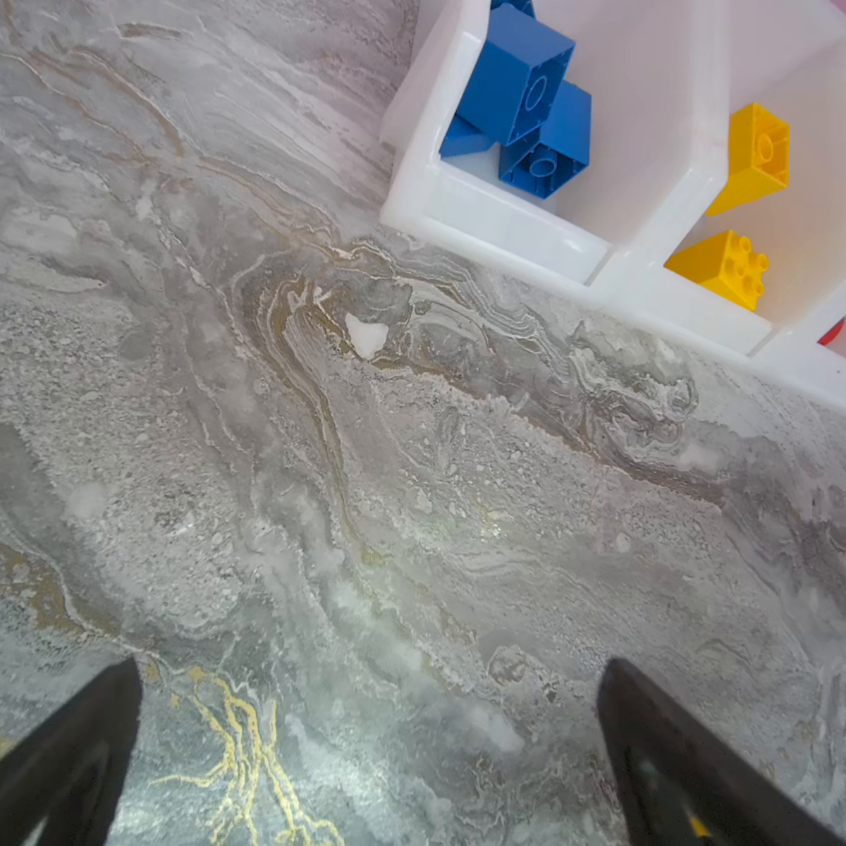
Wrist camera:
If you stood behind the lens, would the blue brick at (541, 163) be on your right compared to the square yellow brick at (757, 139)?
no

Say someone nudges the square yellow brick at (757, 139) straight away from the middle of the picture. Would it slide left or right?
right

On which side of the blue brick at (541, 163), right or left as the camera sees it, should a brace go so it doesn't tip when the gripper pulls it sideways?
left

